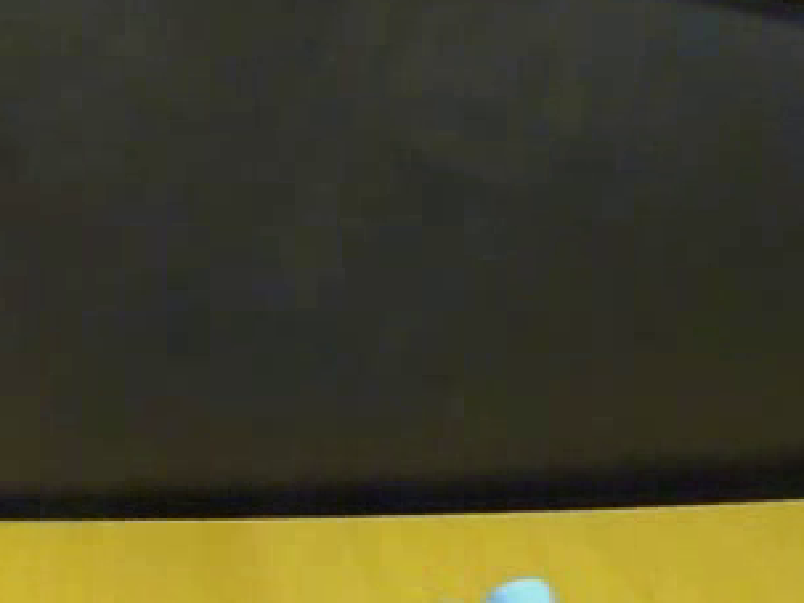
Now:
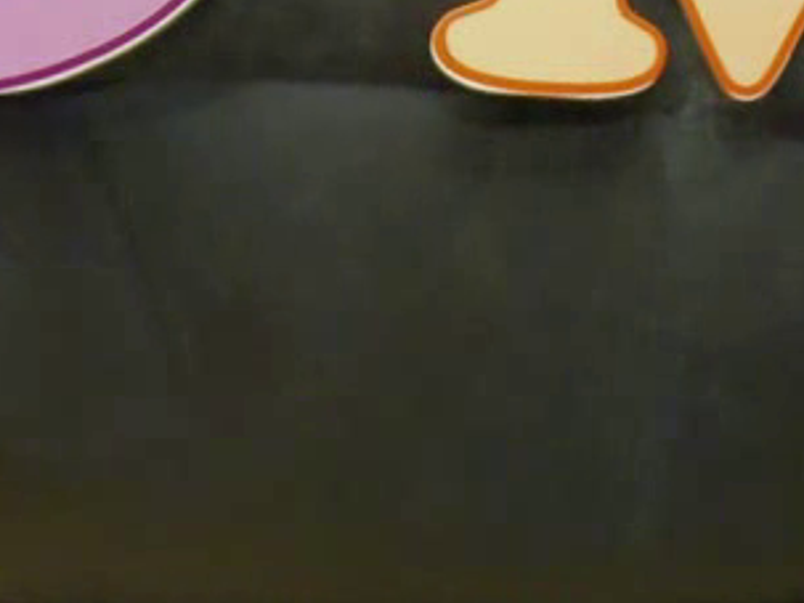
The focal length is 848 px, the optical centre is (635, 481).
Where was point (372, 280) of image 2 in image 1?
[29, 88]
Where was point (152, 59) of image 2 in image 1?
out of view
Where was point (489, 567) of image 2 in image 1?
[151, 443]
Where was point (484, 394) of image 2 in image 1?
[149, 233]
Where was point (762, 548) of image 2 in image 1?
[476, 430]
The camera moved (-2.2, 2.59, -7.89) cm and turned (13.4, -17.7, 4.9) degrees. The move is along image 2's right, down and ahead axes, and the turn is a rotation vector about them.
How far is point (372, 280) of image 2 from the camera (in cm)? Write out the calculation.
Match in image 1: (29, 88)
Lens distortion: too large to triangulate
Depth ≈ 38.0 cm
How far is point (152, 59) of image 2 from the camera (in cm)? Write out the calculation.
Match in image 1: out of view, so can't triangulate
Depth ≈ 30.4 cm
